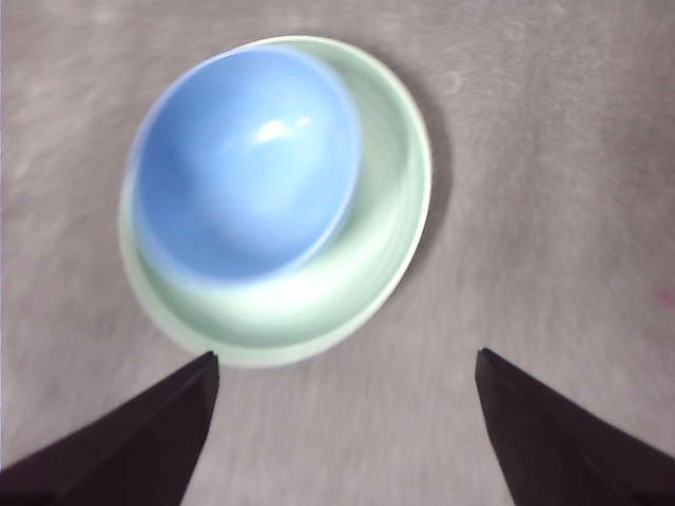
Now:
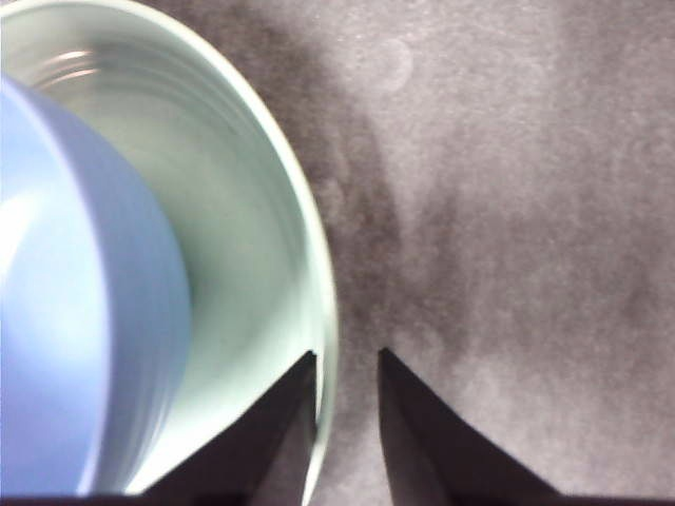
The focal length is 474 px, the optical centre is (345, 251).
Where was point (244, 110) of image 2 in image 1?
[379, 97]
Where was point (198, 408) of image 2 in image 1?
[335, 247]
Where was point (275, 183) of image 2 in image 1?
[389, 133]
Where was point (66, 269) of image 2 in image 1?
[262, 177]
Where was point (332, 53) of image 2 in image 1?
[419, 78]
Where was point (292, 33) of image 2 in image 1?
[399, 68]
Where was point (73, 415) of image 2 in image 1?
[267, 246]
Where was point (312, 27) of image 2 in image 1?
[409, 67]
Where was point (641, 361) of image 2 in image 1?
[557, 206]
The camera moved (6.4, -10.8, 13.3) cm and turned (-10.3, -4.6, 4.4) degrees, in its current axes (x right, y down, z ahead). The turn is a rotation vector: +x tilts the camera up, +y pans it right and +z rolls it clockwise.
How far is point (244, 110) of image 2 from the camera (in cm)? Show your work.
Match in image 1: (379, 97)
Lens distortion: small
Corrected for the turn = (379, 97) rotated by (10.3, 4.6, -4.4) degrees = (405, -10)
Parallax in x = 405 - 244 = 161 px
Pixels from centre = 405 - 345 = 60 px
Depth = (focal length * move right - pixels from centre * move ahead) / parallax = (474 * 6.4 - 60 * 13.3) / 161 = (3033.6 - 798) / 161 = 2235.6 / 161 = 13.9 cm
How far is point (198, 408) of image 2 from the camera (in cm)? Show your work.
Match in image 1: (335, 247)
Lens distortion: small
Corrected for the turn = (335, 247) rotated by (10.3, 4.6, -4.4) degrees = (370, 160)
Parallax in y = 160 - 408 = -248 px
Pixels from centre = 160 - 251 = -91 px
Depth = (focal length * move down - pixels from centre * move ahead) / parallax = (474 * (-10.8) - (-91) * 13.3) / (-248) = (-5119.2 - (-1210.3)) / (-248) = -3908.9 / (-248) = 15.8 cm
